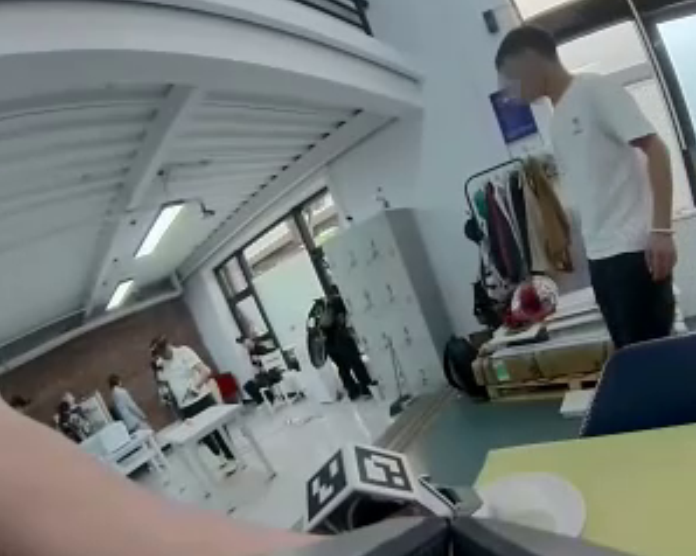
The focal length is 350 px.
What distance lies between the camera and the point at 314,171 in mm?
4244

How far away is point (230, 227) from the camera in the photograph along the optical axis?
5.432m

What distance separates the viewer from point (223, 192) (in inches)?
172.74

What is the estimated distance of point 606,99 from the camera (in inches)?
35.30

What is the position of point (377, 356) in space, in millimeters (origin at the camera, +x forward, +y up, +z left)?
(3719, -823, -291)

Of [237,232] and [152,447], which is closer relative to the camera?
[152,447]

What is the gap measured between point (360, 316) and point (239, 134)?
6.795ft

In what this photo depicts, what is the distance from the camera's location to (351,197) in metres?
4.035

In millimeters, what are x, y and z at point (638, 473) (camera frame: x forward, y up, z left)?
(281, -226, -337)

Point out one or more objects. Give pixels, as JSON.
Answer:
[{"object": "plate", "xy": [531, 505]}]

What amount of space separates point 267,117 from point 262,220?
2.266 meters

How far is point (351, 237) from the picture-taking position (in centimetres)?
358.5

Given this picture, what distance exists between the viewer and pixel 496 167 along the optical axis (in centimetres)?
267.9

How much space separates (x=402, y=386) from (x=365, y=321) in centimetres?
79.4

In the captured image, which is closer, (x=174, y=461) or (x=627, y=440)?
(x=627, y=440)

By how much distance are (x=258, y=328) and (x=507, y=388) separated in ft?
15.786

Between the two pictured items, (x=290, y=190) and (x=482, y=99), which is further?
(x=290, y=190)

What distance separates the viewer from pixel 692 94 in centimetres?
193.0
